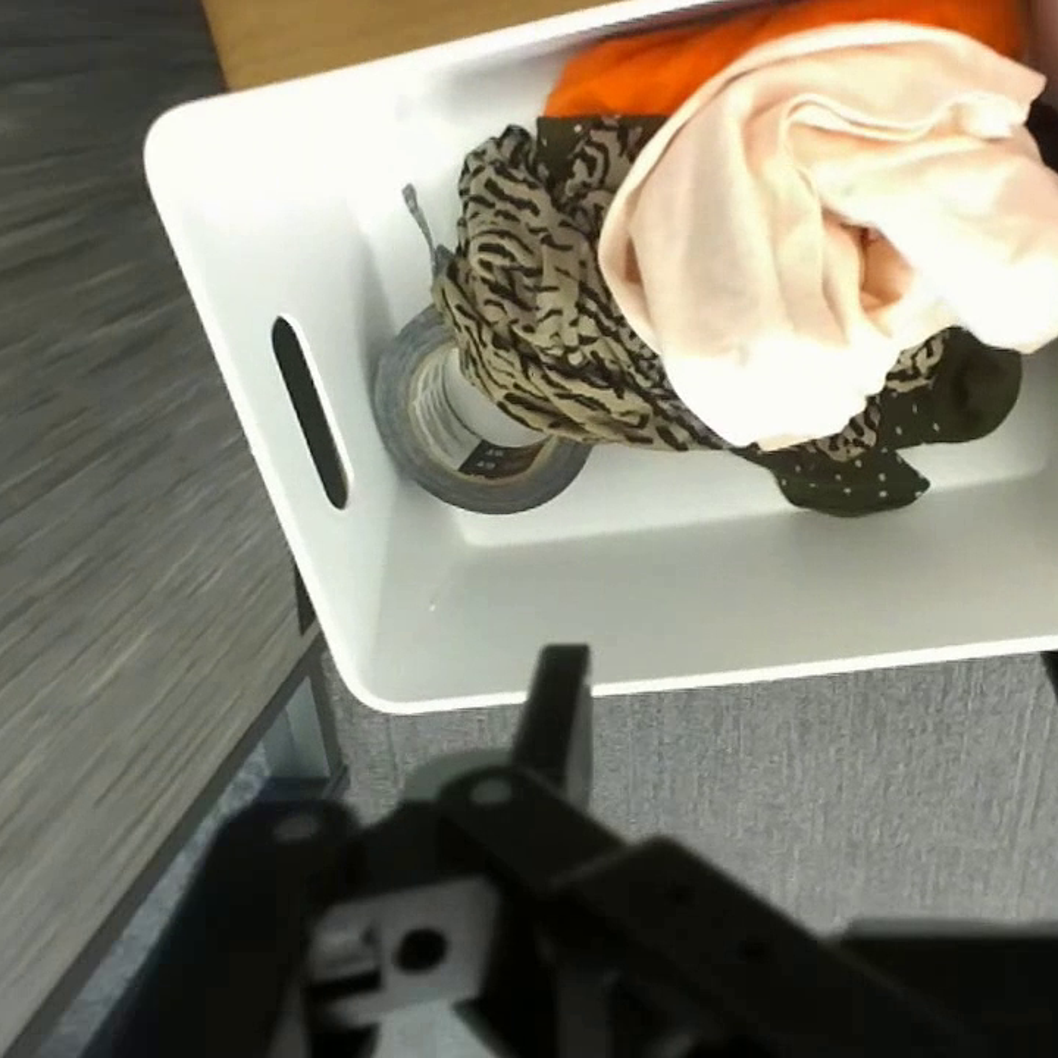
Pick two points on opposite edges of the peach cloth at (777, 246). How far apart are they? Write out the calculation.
Actual span: about 17.8 cm
Edge pixels: (622, 311), (1032, 142)
Apparent span = sqrt((1032 - 622)^2 + (311 - 142)^2) = 443 px
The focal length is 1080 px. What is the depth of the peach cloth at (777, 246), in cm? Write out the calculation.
Distance from the camera = focal length * actual span / apparent span = 1080 * 17.8 / 443 = 43.4 cm
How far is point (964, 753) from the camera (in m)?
1.434
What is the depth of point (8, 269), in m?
0.709
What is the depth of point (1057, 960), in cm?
9.2
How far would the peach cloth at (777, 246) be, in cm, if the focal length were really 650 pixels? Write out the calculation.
Distance from the camera = focal length * actual span / apparent span = 650 * 17.8 / 443 = 26.1 cm
